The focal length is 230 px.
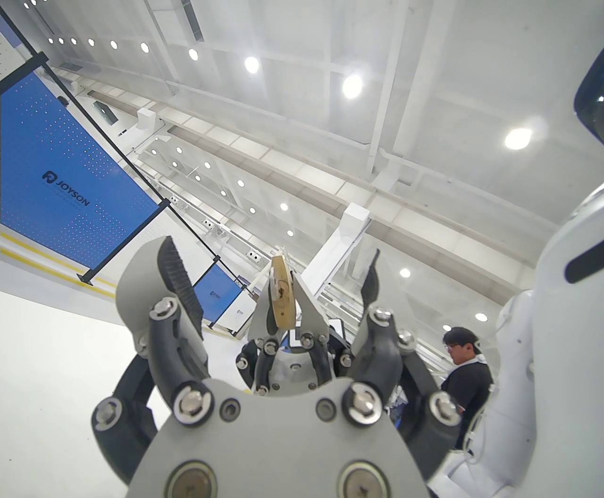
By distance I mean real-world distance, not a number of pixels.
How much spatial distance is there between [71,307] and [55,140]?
1.229 metres

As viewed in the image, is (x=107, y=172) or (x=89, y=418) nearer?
(x=89, y=418)

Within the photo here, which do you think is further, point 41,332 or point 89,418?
point 41,332

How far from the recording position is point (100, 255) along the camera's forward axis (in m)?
2.200

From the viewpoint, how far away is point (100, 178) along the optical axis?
1.855 m

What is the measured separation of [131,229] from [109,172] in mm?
638

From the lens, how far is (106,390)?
379 millimetres

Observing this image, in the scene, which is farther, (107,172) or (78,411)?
(107,172)

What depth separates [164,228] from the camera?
2.645 meters

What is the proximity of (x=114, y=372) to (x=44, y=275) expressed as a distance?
6.408 feet

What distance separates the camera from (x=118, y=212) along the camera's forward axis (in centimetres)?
212.8

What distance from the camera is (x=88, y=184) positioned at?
1.799 m

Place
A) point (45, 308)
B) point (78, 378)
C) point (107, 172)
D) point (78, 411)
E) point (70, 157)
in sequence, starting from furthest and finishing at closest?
1. point (107, 172)
2. point (70, 157)
3. point (45, 308)
4. point (78, 378)
5. point (78, 411)

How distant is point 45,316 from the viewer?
408mm

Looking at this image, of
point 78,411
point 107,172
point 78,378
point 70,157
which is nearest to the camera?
point 78,411

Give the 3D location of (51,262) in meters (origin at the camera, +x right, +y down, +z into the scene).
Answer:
(-2.080, 0.095, 1.874)

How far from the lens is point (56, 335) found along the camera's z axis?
394 millimetres

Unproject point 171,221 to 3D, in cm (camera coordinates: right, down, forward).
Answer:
(-136.3, -36.4, 268.2)

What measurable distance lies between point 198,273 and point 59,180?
7.100 feet

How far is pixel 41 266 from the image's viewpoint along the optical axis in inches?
66.66

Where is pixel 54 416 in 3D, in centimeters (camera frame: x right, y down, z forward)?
(-30.4, 21.7, 26.2)

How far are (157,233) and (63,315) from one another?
7.886ft

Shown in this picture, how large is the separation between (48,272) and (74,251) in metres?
0.321
